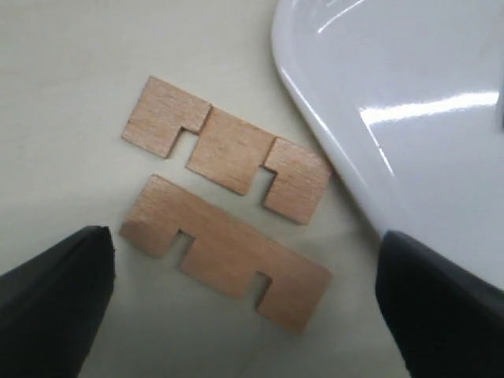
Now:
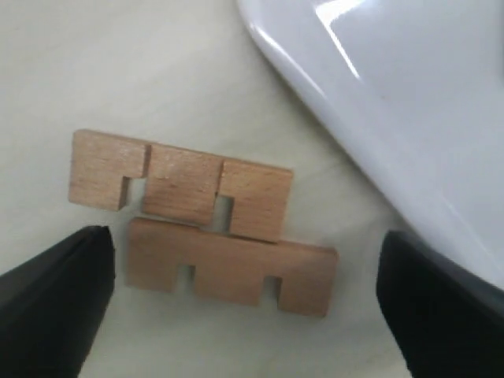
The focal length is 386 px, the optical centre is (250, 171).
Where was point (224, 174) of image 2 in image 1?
[273, 149]
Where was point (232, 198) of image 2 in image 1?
[275, 173]
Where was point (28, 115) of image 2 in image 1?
[114, 51]
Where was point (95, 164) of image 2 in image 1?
[159, 109]
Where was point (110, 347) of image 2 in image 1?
hidden
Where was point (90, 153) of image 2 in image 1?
[157, 99]
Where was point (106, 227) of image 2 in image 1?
on the gripper
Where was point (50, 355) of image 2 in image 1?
on the gripper
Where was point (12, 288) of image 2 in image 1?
on the gripper
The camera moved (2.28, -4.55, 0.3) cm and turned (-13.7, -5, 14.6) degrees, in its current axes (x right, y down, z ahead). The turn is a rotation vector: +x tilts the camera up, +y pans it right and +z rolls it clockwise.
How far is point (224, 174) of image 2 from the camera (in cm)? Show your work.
In image 1: (273, 149)
Lens distortion: small
With the camera's turn undone = (273, 149) rotated by (13.7, 5, -14.6) degrees = (290, 44)
Shift in y = 44 - 174 = -130 px
Pixels from centre = 44 - 171 = -127 px
Depth = (focal length * move down - pixels from centre * move ahead) / shift = (386 * (-4.55) - (-127) * 0.3) / (-130) = (-1756.3 - (-38.1)) / (-130) = -1718.2 / (-130) = 13.2 cm
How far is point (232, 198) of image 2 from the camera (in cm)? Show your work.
In image 1: (275, 173)
Lens distortion: small
With the camera's turn undone = (275, 173) rotated by (13.7, 5, -14.6) degrees = (298, 68)
Shift in y = 68 - 198 = -130 px
Pixels from centre = 68 - 171 = -103 px
Depth = (focal length * move down - pixels from centre * move ahead) / shift = (386 * (-4.55) - (-103) * 0.3) / (-130) = (-1756.3 - (-30.9)) / (-130) = -1725.4 / (-130) = 13.3 cm
